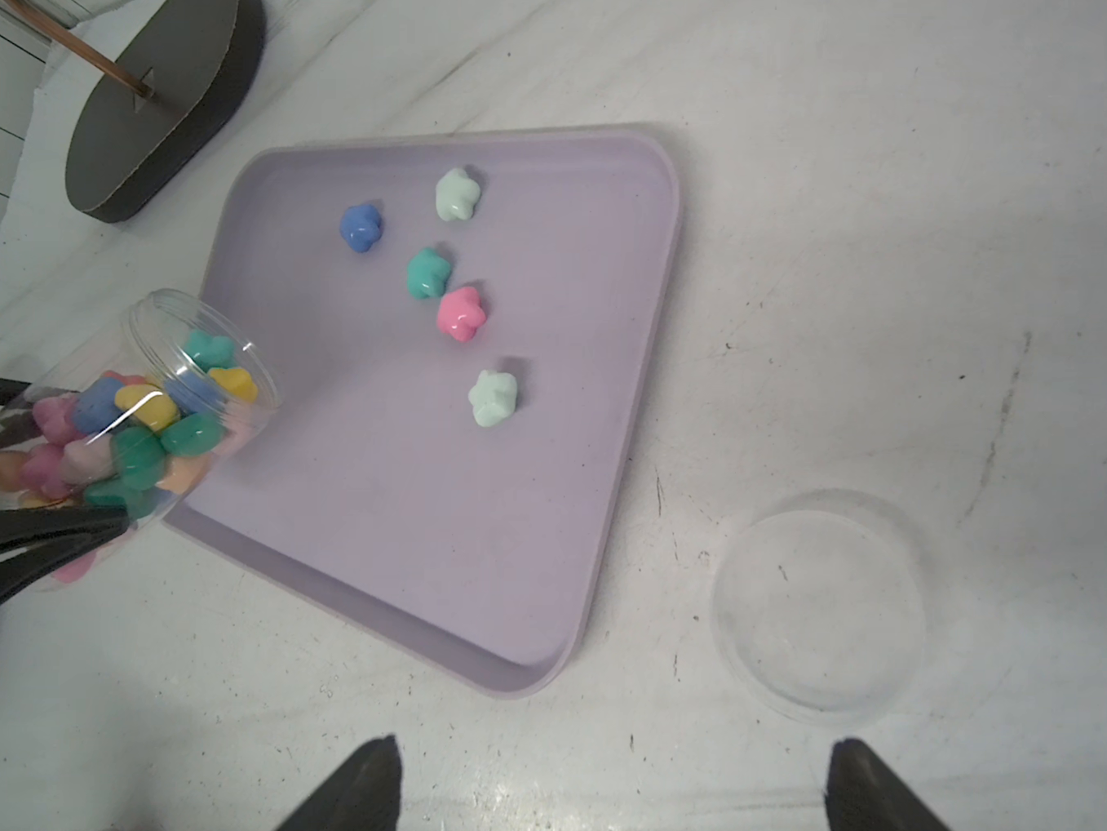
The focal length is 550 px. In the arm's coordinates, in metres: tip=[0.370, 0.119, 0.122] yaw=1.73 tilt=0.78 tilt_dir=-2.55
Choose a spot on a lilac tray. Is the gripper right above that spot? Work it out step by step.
Lilac tray: at (430, 523)
Spot straight below the gripper: (734, 682)
Offset right in the image ≈ -0.137 m
Offset up in the image ≈ 0.057 m
Image right, in the arm's axes = (cos(yaw), sin(yaw)) = (cos(1.73), sin(1.73)) = (-0.159, 0.987)
Image up, in the arm's axes = (-sin(yaw), cos(yaw)) = (-0.987, -0.159)
Move = offset right × image right + offset up × image up = -0.137 × (-0.159, 0.987) + 0.057 × (-0.987, -0.159) = (-0.034, -0.144) m
Target = tip + move = (0.370, 0.119) + (-0.034, -0.144) = (0.336, -0.025) m
Distance to move = √((-0.034)² + (-0.144)²) = 0.148 m
Lined up (within 0.02 m)? 0.148 ≥ 0.02, so no
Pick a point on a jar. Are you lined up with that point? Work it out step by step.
Jar: at (157, 397)
Spot straight below the gripper: (734, 682)
Offset right in the image ≈ -0.209 m
Offset up in the image ≈ 0.098 m
Image right, in the arm's axes = (cos(yaw), sin(yaw)) = (cos(1.73), sin(1.73)) = (-0.159, 0.987)
Image up, in the arm's axes = (-sin(yaw), cos(yaw)) = (-0.987, -0.159)
Move = offset right × image right + offset up × image up = -0.209 × (-0.159, 0.987) + 0.098 × (-0.987, -0.159) = (-0.063, -0.222) m
Target = tip + move = (0.370, 0.119) + (-0.063, -0.222) = (0.307, -0.103) m
Distance to move = √((-0.063)² + (-0.222)²) = 0.231 m
Lined up (within 0.02 m)? 0.231 ≥ 0.02, so no
